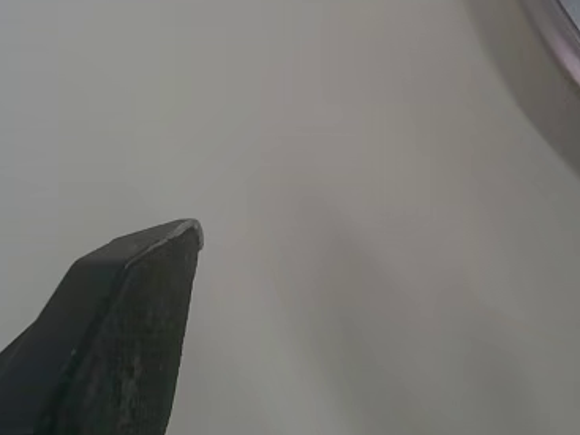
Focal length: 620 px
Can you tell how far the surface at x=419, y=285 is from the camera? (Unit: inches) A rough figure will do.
6 inches
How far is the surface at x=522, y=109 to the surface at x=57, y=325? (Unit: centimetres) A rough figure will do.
13 centimetres
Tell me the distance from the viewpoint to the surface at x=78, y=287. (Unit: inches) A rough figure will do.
3 inches
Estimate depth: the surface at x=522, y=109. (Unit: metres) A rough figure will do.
0.16 metres
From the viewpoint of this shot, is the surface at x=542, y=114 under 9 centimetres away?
no
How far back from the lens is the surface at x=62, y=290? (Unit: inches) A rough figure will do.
3 inches
